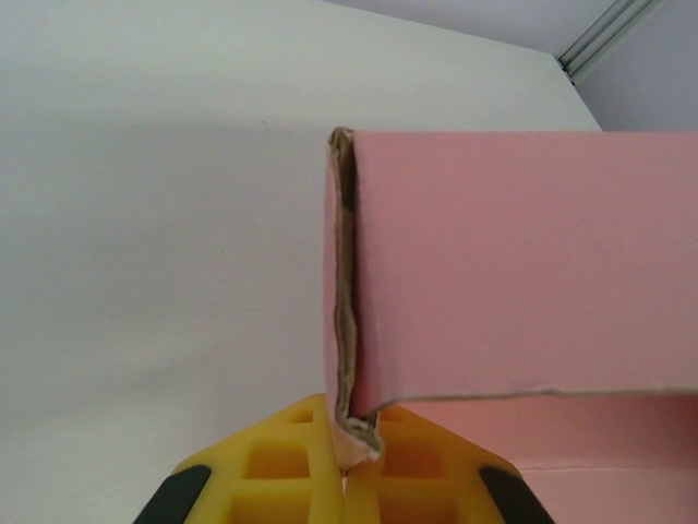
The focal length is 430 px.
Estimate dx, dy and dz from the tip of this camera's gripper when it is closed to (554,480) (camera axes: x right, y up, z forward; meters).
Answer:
(0.076, -0.047, 0.064)

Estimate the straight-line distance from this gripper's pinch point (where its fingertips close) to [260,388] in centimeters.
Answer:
15.6

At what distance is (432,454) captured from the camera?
70 millimetres

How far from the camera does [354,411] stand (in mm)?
60

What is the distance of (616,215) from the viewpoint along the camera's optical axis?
66mm

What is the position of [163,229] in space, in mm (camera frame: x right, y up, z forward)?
(-109, 19, 254)

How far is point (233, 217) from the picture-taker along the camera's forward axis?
0.915 ft

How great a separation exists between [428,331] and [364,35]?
464 mm

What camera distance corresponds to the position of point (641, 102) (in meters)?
0.633

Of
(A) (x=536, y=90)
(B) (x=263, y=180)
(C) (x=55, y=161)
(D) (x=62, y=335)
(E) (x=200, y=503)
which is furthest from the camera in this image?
(A) (x=536, y=90)

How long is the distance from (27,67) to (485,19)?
1.850 ft

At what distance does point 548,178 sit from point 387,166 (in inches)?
1.03

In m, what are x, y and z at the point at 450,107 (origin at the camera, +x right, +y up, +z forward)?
(0.114, 0.166, 0.458)

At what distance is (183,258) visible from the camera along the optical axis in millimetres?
252

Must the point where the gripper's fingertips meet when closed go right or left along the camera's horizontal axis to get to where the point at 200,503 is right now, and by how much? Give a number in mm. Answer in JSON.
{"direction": "left", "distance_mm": 21}

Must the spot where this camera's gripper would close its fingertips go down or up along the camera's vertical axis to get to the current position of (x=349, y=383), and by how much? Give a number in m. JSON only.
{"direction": "up", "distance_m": 0.018}

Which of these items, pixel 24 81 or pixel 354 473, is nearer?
pixel 354 473

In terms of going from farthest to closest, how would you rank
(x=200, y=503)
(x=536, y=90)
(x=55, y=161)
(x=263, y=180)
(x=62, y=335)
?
1. (x=536, y=90)
2. (x=263, y=180)
3. (x=55, y=161)
4. (x=62, y=335)
5. (x=200, y=503)

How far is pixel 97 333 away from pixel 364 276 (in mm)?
201

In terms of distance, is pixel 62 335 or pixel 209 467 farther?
pixel 62 335

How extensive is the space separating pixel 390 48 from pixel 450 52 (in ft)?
0.326

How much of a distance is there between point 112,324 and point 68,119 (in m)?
0.135

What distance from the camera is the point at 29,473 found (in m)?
0.179

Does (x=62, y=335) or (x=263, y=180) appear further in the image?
(x=263, y=180)

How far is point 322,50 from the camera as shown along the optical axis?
1.320 feet

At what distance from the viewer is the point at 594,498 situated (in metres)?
0.156

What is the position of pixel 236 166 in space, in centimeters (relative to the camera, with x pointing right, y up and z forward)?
(-7.6, 6.7, 29.8)
